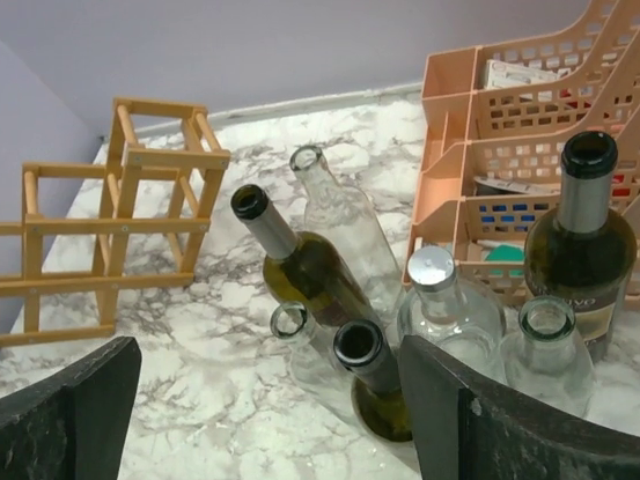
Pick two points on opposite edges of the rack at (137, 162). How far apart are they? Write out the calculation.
Physical size: about 21.3 cm
Opposite edges: (25, 163), (117, 295)
Size in pixels = sqrt((117 - 25)^2 + (295 - 163)^2) = 161 px
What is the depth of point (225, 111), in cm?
94.0
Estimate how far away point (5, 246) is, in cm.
92.7
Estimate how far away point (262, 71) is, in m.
0.841
